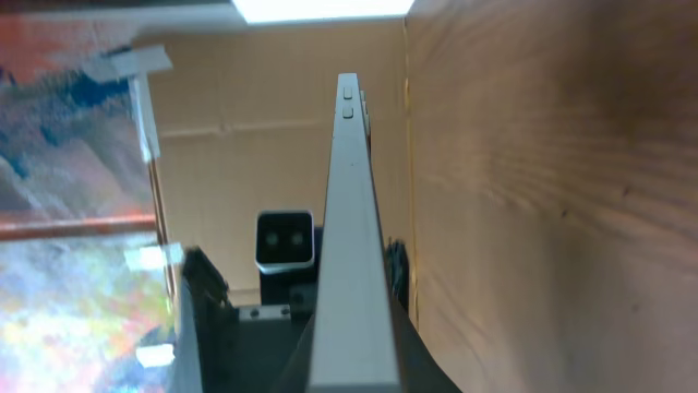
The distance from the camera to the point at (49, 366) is 89.6 cm.
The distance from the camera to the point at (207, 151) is 80.6 cm.
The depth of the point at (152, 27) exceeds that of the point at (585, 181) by 51.1 cm.
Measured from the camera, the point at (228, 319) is 22.6 cm away.
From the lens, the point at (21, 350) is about 88.3 cm away.
